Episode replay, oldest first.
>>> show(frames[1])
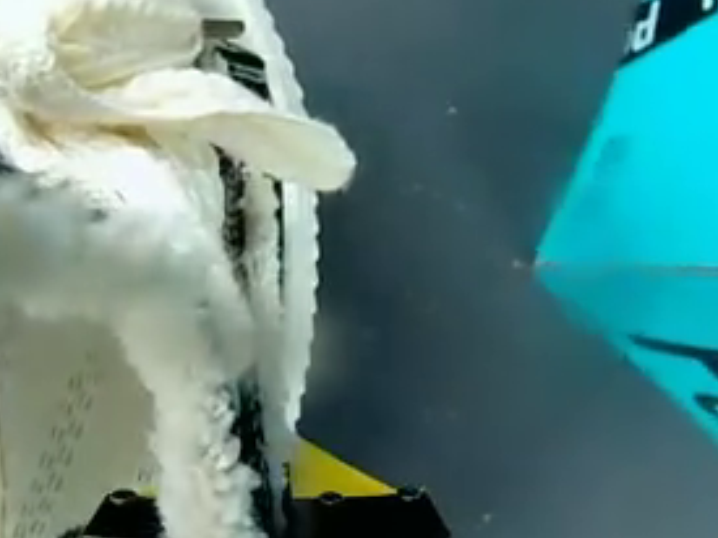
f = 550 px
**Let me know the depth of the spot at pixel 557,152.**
25.4 centimetres

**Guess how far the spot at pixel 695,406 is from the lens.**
26.5 centimetres

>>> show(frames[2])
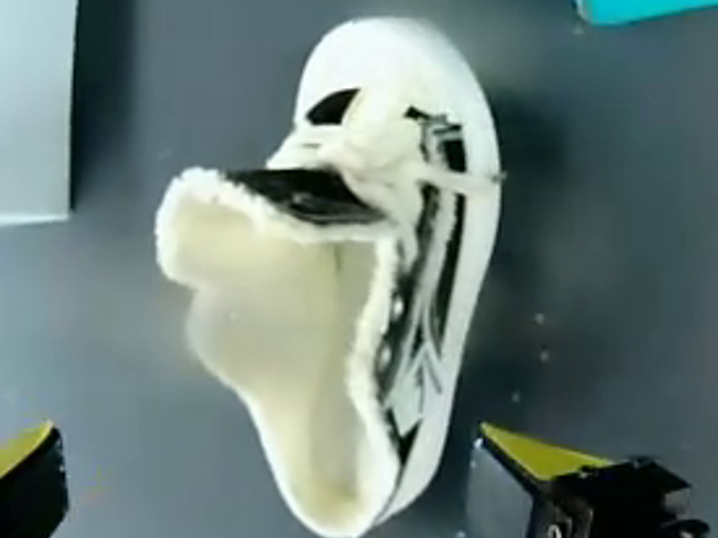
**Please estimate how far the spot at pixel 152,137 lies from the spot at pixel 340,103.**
19.2 centimetres

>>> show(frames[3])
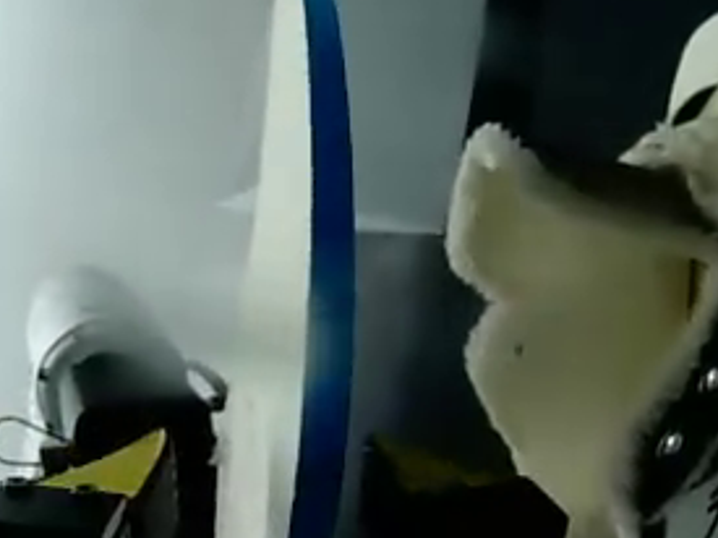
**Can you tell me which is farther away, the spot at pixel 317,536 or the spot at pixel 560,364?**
The spot at pixel 560,364

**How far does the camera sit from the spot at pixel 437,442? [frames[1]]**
24.0 centimetres

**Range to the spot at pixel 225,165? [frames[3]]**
158.8 centimetres

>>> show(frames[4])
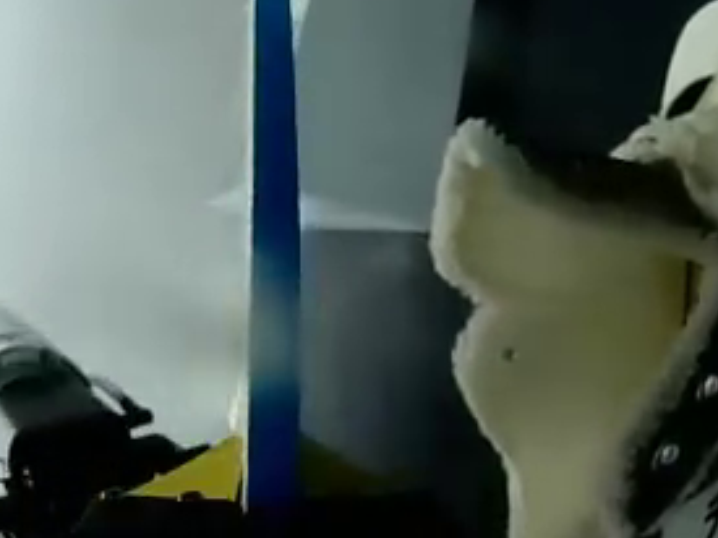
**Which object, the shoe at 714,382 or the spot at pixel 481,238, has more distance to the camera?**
The spot at pixel 481,238

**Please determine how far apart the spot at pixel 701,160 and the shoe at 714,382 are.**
5.4 centimetres

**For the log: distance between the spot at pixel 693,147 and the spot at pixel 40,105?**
167.0 centimetres

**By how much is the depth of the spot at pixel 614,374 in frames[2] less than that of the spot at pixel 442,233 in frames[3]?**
19.0 centimetres

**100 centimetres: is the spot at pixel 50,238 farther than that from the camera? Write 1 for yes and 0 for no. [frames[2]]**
0

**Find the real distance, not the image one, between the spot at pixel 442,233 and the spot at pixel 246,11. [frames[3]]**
146.2 centimetres

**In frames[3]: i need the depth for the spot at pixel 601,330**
17.7 centimetres

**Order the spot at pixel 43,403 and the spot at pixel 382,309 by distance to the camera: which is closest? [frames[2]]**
The spot at pixel 382,309

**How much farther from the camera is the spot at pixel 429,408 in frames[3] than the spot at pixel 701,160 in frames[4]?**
27.5 centimetres

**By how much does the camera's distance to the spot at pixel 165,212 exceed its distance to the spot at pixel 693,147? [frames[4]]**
140.1 centimetres

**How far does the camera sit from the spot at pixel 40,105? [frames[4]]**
137.2 centimetres

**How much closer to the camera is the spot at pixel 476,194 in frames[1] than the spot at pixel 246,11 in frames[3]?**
135.5 centimetres

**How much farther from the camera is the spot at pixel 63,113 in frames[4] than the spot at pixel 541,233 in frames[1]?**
114.8 centimetres

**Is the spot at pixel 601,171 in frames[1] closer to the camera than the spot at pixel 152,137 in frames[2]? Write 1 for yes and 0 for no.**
1

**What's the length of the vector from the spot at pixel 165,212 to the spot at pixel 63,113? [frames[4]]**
43.3 centimetres

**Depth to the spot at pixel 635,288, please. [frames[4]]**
16.9 centimetres

